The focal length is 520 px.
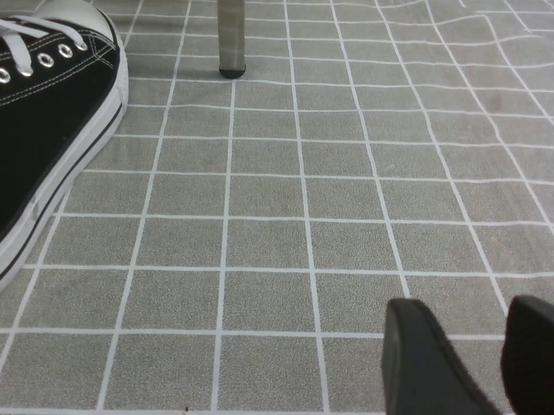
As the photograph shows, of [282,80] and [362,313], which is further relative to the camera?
[282,80]

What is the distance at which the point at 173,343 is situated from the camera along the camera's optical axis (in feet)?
0.85

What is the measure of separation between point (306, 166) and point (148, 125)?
0.13 metres

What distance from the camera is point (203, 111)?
421 millimetres

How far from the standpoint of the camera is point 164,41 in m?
0.51

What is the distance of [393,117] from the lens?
0.42m

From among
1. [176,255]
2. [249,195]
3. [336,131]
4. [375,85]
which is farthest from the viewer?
[375,85]

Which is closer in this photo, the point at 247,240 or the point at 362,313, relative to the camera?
the point at 362,313

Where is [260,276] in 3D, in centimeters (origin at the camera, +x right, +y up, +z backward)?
(-0.9, -3.9, -29.4)

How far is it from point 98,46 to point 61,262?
15.8 cm

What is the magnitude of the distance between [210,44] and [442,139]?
0.789ft

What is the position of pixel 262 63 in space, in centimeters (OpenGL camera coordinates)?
(-1.4, 13.2, -48.3)

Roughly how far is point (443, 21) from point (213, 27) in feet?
0.79

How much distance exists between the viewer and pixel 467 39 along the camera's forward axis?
53.5 centimetres

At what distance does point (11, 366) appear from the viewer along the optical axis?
24.6 centimetres

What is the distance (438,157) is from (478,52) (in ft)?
0.60

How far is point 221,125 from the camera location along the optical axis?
406mm

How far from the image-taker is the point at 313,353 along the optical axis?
0.26 meters

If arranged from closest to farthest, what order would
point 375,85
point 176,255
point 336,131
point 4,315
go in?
point 4,315 < point 176,255 < point 336,131 < point 375,85

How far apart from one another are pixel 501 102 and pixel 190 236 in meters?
0.29

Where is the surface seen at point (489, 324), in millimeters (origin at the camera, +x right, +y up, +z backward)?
(111, -61, -279)

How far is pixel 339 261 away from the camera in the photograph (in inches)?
12.05

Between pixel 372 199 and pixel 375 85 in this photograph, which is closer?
pixel 372 199
